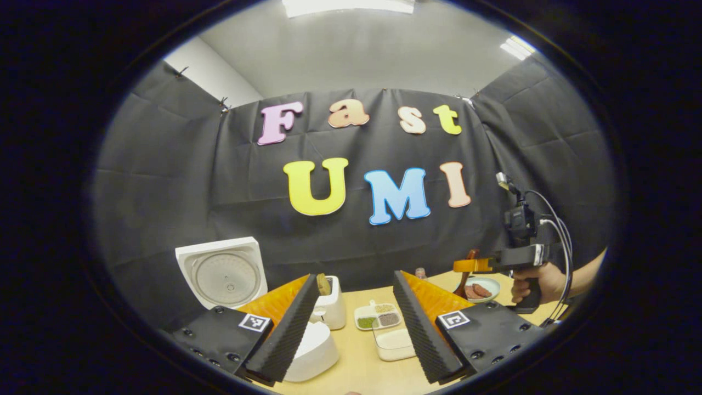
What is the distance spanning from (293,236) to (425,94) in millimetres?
1459

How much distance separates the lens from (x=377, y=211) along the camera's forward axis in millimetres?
930

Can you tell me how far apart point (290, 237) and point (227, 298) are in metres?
0.548

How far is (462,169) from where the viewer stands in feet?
3.184

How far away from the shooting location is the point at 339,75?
6.263 ft

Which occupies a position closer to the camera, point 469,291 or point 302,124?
point 469,291

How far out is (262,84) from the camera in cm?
182.0

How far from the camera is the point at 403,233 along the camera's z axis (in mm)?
918

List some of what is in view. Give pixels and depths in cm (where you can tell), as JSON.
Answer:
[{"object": "white rice cooker", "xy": [312, 351]}, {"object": "divided spice tray", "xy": [377, 317], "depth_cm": 53.9}, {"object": "spoon", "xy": [466, 274]}]

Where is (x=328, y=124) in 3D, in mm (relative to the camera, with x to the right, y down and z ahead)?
(-146, -529, 976)

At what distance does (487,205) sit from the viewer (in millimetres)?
900

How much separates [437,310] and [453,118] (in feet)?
4.587

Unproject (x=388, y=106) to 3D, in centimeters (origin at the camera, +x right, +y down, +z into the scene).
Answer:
(24.4, -71.8, 99.4)

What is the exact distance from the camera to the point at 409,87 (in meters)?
2.045

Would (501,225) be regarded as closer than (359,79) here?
Yes

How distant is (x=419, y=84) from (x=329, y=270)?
114.00 inches

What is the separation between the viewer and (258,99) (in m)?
1.987

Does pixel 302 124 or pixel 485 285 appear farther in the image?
pixel 302 124
